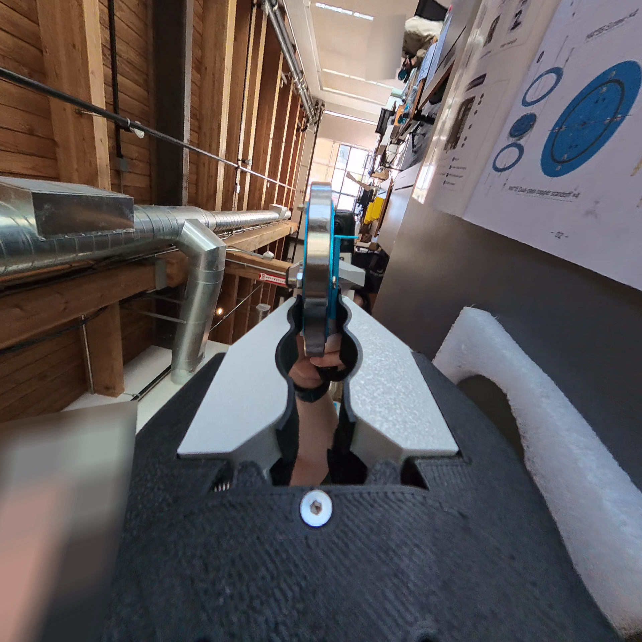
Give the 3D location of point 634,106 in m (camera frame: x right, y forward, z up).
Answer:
(0.110, 0.095, 0.075)

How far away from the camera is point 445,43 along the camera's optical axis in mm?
2273

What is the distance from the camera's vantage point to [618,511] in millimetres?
64

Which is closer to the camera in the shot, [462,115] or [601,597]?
[601,597]

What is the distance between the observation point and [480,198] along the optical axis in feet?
0.597

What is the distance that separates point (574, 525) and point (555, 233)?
0.107 metres

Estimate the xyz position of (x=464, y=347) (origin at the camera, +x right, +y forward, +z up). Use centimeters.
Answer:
(7.5, 14.1, -1.4)

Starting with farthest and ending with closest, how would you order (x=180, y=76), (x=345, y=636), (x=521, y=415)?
(x=180, y=76) → (x=521, y=415) → (x=345, y=636)

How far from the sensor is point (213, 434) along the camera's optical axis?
0.067 meters

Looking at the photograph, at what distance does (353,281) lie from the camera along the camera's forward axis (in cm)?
21.4

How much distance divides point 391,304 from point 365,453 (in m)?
0.300

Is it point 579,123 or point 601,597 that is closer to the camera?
point 601,597

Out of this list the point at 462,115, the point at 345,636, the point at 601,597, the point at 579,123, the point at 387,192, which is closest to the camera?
the point at 345,636

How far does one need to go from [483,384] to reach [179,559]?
142 mm

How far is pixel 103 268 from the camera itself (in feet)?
6.981

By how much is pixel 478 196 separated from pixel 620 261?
0.120 m

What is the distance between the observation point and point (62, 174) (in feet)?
6.708

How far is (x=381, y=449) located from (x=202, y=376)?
0.187 feet

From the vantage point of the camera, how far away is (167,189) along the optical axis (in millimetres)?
3035

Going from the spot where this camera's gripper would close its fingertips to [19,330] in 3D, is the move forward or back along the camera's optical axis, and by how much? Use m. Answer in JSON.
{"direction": "forward", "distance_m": 1.359}

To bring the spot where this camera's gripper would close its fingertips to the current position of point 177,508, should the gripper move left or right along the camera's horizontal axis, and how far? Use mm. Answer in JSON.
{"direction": "left", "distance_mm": 27}

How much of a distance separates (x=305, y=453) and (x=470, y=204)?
37.6 centimetres

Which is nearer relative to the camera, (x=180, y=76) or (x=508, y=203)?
(x=508, y=203)

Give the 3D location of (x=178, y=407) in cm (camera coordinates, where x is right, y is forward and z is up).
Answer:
(-3.9, 7.5, -2.4)

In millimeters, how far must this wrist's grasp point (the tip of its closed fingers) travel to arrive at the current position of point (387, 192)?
3902

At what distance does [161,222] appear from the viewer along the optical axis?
2.296m

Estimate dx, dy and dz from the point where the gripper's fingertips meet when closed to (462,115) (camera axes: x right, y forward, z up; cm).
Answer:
(11.7, 6.7, 15.5)
